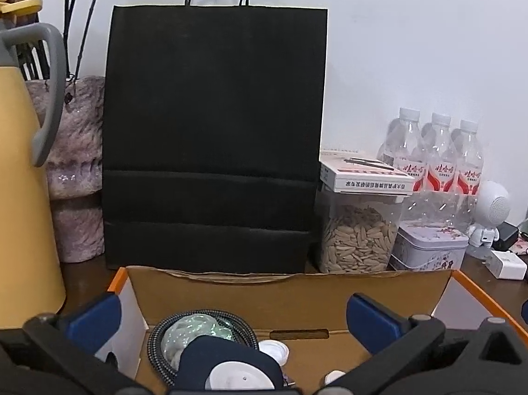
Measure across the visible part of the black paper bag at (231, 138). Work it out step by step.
True size ≈ 24.8 cm
Edges: (103, 133), (319, 143)
Size in pixels = √((319 - 103)² + (143 - 133)²) = 216 px
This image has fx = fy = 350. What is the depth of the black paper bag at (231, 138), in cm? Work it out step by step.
Distance = focal length · true size / size in pixels = 350 · 24.8 / 216 = 40.2 cm
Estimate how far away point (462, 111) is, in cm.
47.8
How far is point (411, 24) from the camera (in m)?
0.432
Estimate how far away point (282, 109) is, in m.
0.367
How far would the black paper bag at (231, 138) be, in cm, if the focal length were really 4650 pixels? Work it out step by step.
Distance = focal length · true size / size in pixels = 4650 · 24.8 / 216 = 533.9 cm
